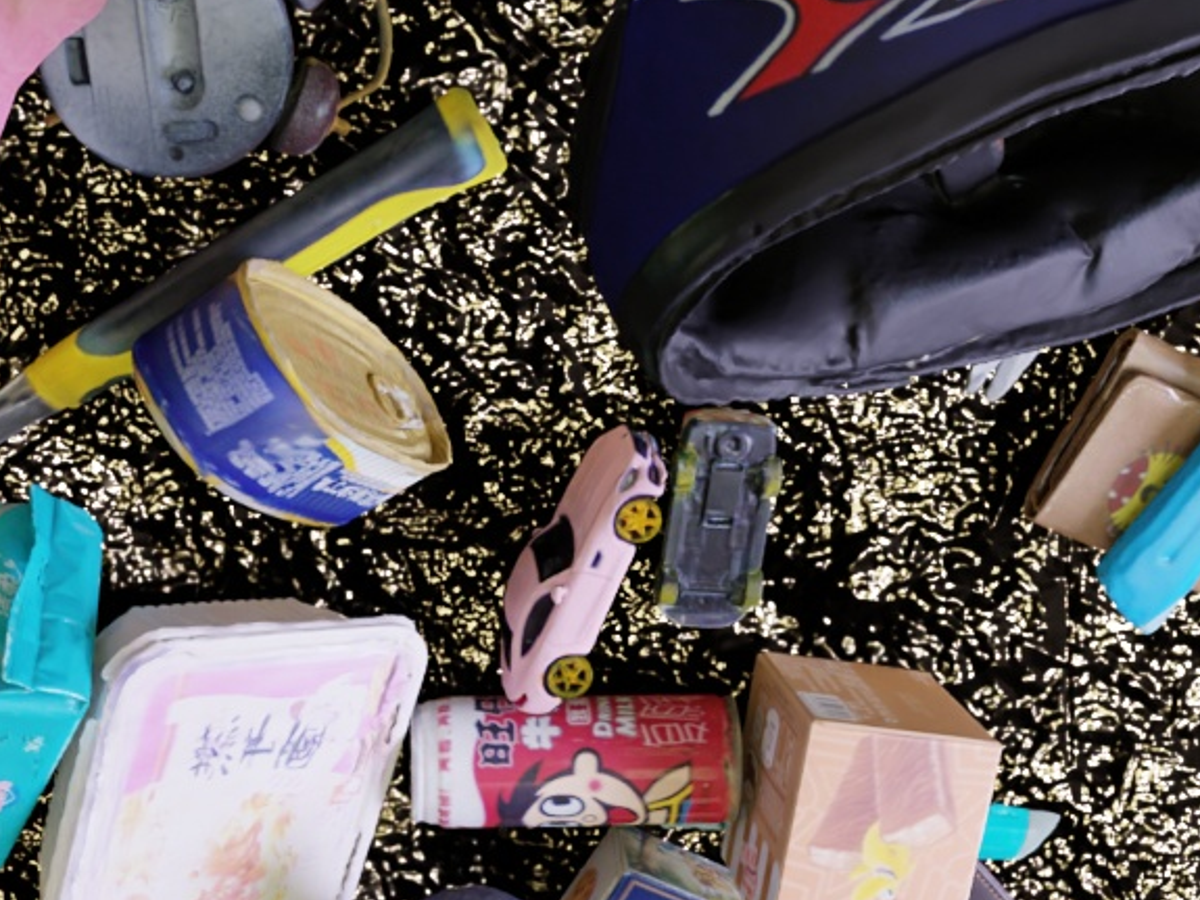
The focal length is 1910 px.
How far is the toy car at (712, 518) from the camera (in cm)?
75.0
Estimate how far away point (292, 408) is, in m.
0.641
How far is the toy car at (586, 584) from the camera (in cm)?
74.4
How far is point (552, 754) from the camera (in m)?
0.758
